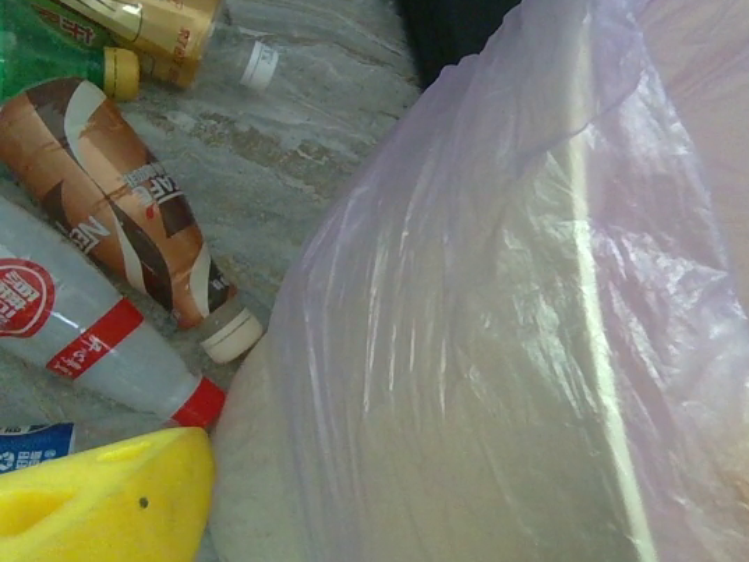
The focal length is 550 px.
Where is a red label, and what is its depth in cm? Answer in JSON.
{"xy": [25, 283], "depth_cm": 23.7}
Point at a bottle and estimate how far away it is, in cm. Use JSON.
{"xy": [70, 325], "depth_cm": 24.6}
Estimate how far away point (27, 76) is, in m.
0.272
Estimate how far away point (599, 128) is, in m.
0.070
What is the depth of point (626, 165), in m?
0.069
